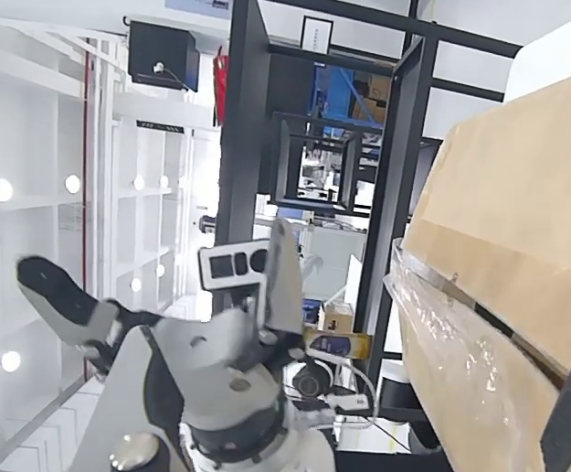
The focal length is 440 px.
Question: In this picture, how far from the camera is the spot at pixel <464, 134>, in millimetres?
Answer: approximately 321 mm

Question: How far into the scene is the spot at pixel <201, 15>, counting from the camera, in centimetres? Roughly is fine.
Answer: approximately 384 cm

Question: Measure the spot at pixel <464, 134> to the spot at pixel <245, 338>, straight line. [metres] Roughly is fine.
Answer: approximately 0.22 m

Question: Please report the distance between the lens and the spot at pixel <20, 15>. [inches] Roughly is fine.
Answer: approximately 152 in

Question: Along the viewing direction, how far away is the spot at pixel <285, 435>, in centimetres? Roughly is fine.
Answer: approximately 29 cm

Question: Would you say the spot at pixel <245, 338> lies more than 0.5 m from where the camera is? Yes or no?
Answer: no

